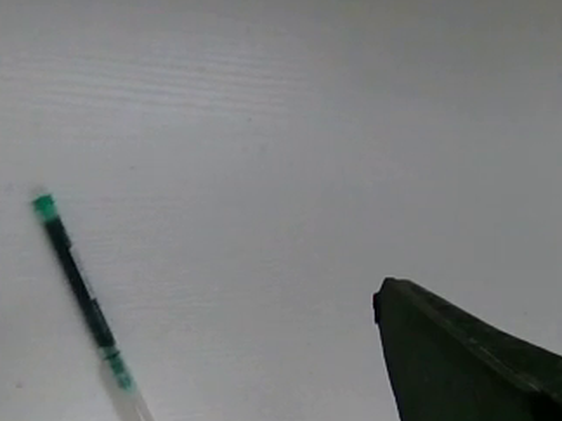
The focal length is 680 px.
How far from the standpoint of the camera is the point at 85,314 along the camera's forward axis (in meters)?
0.35

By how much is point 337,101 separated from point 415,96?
5.9 centimetres

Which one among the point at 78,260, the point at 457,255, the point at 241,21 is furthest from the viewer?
the point at 457,255

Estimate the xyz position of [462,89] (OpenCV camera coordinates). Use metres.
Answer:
(0.118, -0.080, 0.463)

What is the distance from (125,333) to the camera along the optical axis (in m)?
0.36

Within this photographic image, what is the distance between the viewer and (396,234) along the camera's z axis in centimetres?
44.6

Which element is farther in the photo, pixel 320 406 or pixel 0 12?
pixel 320 406

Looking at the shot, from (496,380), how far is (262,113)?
30.8 cm

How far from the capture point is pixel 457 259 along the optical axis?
1.554 ft

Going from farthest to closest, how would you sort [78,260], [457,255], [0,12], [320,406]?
[457,255] → [320,406] → [78,260] → [0,12]

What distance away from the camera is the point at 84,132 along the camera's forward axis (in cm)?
34.1

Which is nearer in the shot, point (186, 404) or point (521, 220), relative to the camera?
point (186, 404)

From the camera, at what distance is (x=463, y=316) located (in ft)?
0.39

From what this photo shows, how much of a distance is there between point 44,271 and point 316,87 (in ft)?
0.62

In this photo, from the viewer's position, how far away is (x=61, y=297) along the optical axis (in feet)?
1.12

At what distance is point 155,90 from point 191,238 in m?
0.08

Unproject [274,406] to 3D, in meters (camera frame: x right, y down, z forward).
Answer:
(-0.004, 0.119, 0.412)

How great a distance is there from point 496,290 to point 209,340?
8.70 inches

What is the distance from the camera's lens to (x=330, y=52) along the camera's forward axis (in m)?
0.41

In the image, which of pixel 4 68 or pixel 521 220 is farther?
pixel 521 220

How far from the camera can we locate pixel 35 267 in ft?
1.10

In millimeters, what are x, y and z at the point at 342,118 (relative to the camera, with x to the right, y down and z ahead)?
(36, -56, 419)

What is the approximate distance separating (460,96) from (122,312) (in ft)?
0.86
